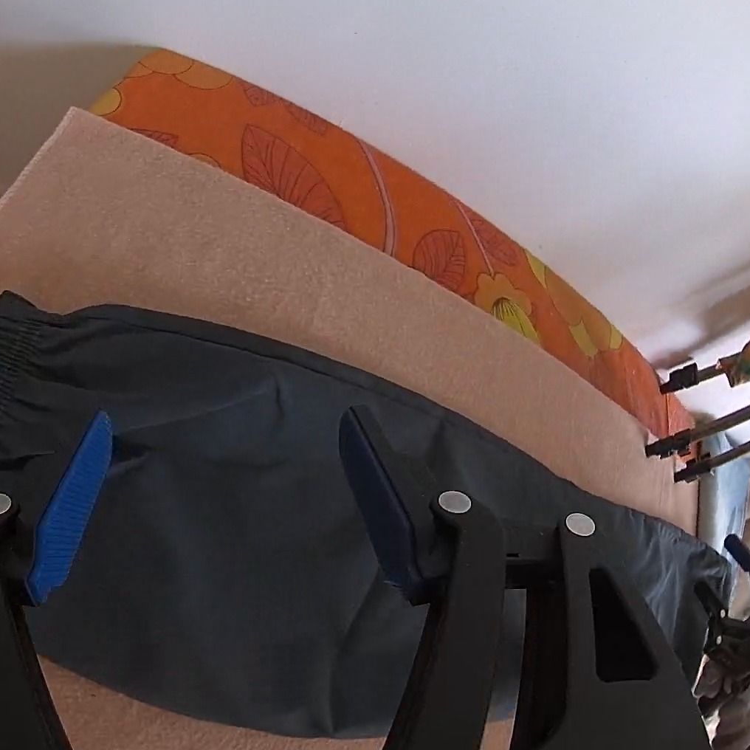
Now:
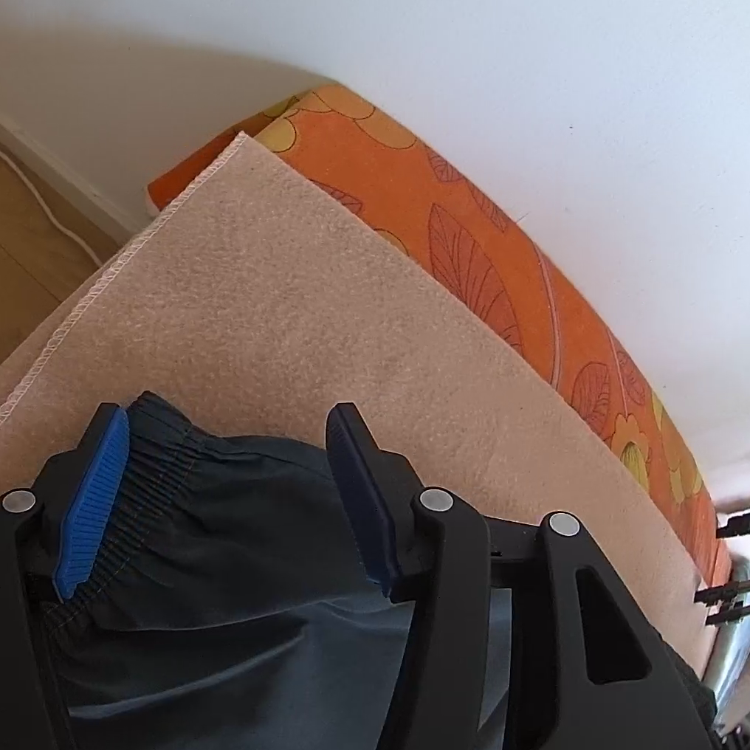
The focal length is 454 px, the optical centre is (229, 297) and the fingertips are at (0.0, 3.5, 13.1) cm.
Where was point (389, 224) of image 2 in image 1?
[202, 147]
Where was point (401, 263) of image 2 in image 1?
[210, 174]
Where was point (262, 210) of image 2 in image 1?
[89, 160]
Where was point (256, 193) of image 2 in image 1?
[85, 148]
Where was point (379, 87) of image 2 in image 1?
[194, 43]
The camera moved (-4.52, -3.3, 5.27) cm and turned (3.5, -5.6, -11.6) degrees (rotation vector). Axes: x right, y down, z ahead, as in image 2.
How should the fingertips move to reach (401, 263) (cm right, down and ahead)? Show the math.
In image 1: (210, 174)
Lens distortion: too large to triangulate
Depth ≈ 17.0 cm
Right of the camera ≈ 6.8 cm
Down from the camera ≈ -1.3 cm
Offset = (right, down, depth) - fingertips = (6.8, -1.3, 17.0) - (0.0, 3.5, 13.1) = (6.8, -4.8, 3.9) cm
Would closing now pinch that exact spot? no
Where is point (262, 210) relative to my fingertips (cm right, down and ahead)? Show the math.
In image 1: (89, 160)
Lens distortion: too large to triangulate
Depth ≈ 16.2 cm
Right of the camera = (x - centre x) × depth / focal length = (262 - 229) × 16.2 / 454 = 1.2 cm
Down from the camera = (y - centre y) × depth / focal length = (210 - 297) × 16.2 / 454 = -3.1 cm
Offset = (right, down, depth) - fingertips = (1.2, -3.1, 16.2) - (0.0, 3.5, 13.1) = (1.2, -6.6, 3.1) cm
Would closing now pinch that exact spot? no
